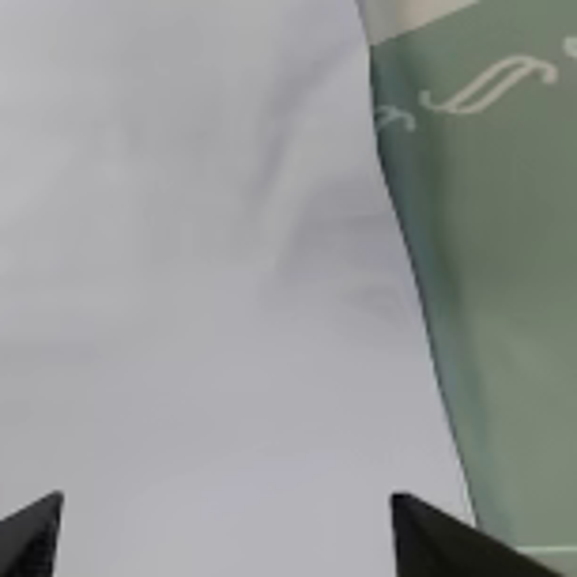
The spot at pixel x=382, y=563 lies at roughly 27 centimetres from the camera.
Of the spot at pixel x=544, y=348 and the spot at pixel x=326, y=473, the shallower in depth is the spot at pixel x=544, y=348.
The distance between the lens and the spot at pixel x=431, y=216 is 24 centimetres.
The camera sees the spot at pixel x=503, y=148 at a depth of 23 centimetres.
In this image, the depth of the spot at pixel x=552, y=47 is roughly 21 centimetres.
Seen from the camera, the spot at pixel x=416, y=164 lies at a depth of 24 centimetres.
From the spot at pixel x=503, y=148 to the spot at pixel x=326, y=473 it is 11 centimetres.
